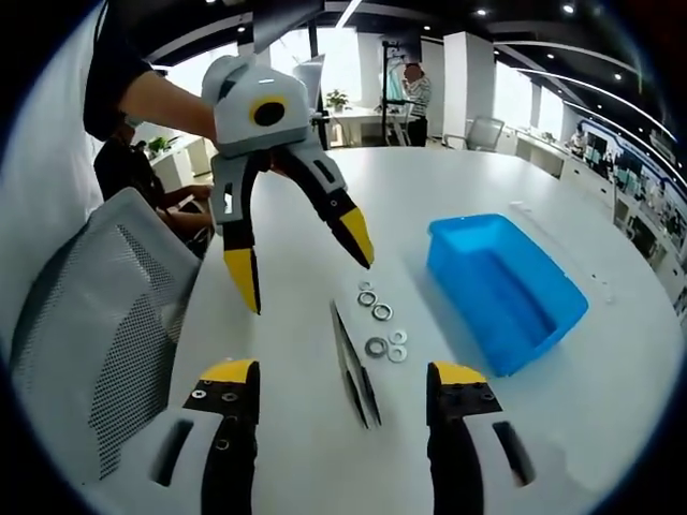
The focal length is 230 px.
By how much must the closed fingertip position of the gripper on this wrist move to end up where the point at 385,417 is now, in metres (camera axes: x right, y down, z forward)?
(0.025, 0.048, 0.006)

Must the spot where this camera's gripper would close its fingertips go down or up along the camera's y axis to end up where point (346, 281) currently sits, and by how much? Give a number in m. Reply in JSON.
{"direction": "up", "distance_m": 0.042}

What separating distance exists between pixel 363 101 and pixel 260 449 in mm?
4488

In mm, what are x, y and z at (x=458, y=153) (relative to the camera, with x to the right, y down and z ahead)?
(402, -384, 662)

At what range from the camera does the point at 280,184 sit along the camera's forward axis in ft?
1.526

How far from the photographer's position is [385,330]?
0.623 ft

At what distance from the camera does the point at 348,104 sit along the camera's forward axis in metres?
2.678

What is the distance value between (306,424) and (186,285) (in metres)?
0.232

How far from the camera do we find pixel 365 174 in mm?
478

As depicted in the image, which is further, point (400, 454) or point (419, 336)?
point (419, 336)

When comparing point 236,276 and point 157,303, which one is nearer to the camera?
point 236,276

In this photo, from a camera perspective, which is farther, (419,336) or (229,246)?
(419,336)

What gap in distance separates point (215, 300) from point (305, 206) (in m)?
0.220

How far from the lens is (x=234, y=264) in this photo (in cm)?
14.8

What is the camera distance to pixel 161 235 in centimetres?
22.1

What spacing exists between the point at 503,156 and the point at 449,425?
3.510 ft

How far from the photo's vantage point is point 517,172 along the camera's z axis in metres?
0.565

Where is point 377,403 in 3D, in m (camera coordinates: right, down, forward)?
(0.024, 0.102, 0.141)

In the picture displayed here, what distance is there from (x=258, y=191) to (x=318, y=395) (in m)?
0.422

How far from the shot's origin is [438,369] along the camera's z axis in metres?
0.128

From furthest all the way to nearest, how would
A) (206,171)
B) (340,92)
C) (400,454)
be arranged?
(206,171) → (340,92) → (400,454)

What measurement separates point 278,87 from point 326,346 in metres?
0.202

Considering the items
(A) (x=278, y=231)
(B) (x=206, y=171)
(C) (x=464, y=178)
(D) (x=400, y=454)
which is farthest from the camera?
(B) (x=206, y=171)

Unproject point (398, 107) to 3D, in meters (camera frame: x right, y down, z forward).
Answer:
(0.542, -1.560, 1.853)

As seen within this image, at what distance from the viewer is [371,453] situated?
4.40 inches

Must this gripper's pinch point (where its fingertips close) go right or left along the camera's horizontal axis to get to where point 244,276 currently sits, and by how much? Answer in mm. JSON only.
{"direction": "left", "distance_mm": 75}

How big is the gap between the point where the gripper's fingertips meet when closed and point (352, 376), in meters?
0.043
